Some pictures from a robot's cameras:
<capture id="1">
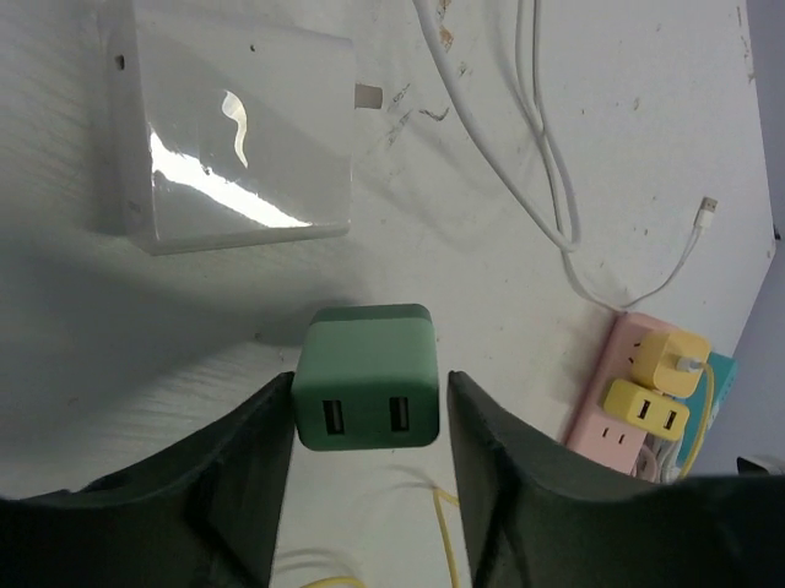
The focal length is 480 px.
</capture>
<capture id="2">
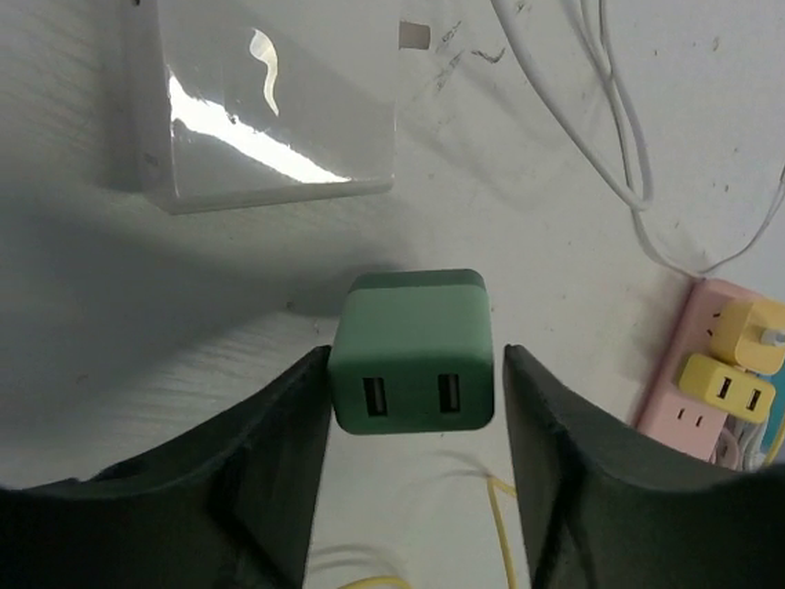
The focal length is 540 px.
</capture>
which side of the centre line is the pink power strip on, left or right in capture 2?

right

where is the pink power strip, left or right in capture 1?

right

